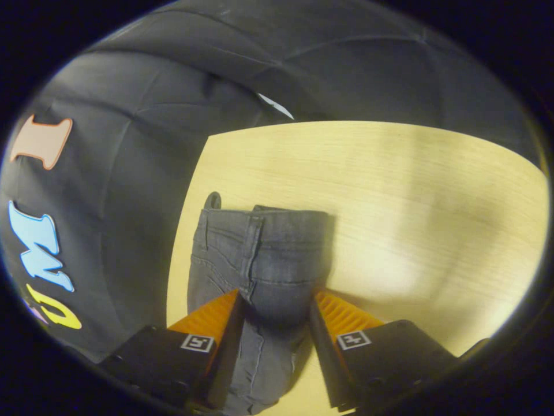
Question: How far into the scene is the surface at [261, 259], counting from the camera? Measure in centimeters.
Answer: 12

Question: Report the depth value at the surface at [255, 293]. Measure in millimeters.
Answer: 123

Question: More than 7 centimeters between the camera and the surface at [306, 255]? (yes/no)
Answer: yes

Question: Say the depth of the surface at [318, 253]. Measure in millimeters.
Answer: 131

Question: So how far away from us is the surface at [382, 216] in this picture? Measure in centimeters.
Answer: 13

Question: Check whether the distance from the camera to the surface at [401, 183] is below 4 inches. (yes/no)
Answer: no

